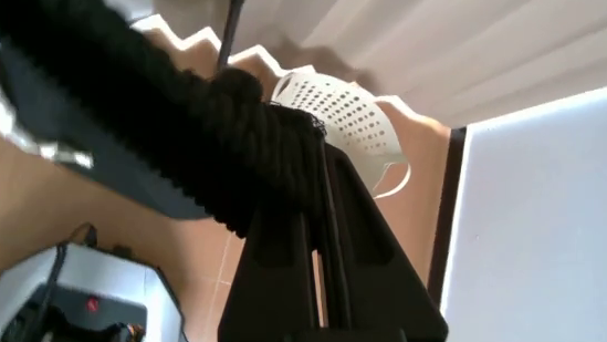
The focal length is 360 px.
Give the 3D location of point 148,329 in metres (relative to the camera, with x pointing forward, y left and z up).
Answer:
(0.900, 0.395, -0.405)

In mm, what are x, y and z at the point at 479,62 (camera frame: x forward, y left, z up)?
(1051, -500, 308)

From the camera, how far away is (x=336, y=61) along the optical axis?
1254mm

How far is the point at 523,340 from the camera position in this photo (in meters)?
1.056

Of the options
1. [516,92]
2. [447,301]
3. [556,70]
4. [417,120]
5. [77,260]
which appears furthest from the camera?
[417,120]

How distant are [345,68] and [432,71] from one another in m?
0.286

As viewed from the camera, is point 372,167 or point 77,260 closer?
point 77,260

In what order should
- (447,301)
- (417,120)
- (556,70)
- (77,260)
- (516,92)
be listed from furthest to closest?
(417,120), (447,301), (516,92), (556,70), (77,260)

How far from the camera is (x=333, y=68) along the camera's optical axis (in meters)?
1.298

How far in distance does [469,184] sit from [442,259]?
1.019 feet

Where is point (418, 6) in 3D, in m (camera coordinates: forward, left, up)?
(0.857, -0.269, 0.386)

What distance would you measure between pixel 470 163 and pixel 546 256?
1.577 ft

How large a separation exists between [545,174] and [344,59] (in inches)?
28.18

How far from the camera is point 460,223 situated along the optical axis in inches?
55.54

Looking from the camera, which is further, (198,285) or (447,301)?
(447,301)

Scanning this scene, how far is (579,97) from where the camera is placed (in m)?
1.088

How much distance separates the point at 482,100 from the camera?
4.175 feet

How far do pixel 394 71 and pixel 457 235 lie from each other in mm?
673

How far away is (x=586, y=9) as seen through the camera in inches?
30.28

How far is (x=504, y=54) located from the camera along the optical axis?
38.87 inches

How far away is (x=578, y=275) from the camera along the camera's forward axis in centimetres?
96.8

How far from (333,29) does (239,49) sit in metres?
0.380

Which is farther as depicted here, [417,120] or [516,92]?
[417,120]
